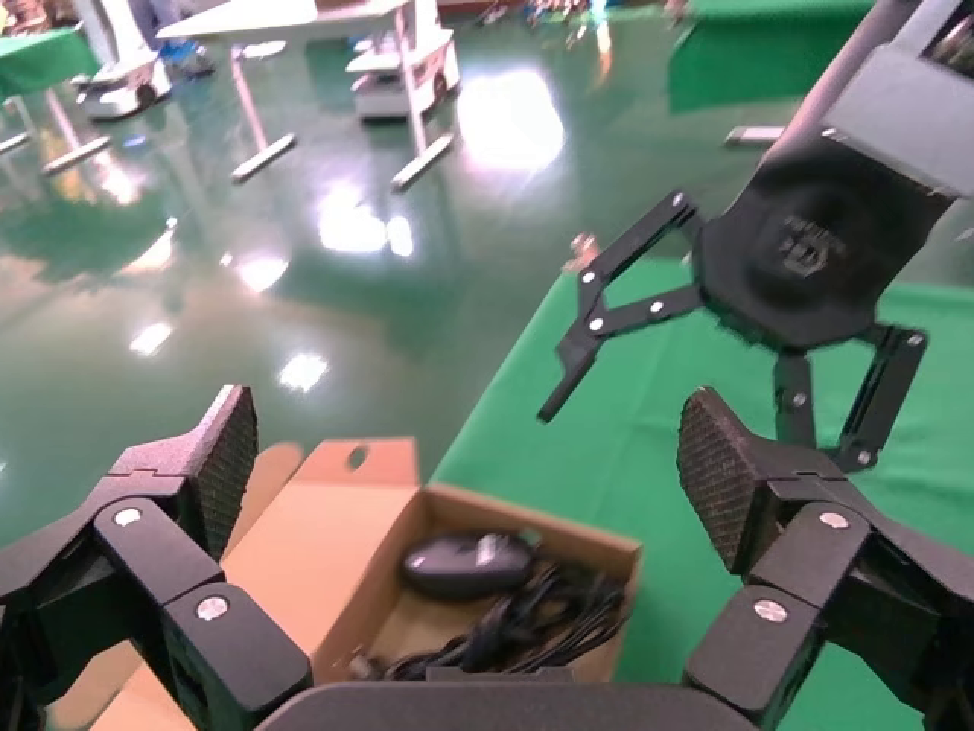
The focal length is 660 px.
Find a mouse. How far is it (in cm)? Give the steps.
Pixel: (464, 559)
Endpoints: (402, 572), (534, 561)
Span in the image = √((534 - 402)² + (572 - 561)²) = 132 px
True span ≈ 10.5 cm
Distance = focal length · true span / span in the image = 660 · 10.5 / 132 = 52.5 cm
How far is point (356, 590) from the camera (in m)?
0.501
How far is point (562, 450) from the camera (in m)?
0.615
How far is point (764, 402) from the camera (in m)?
0.610
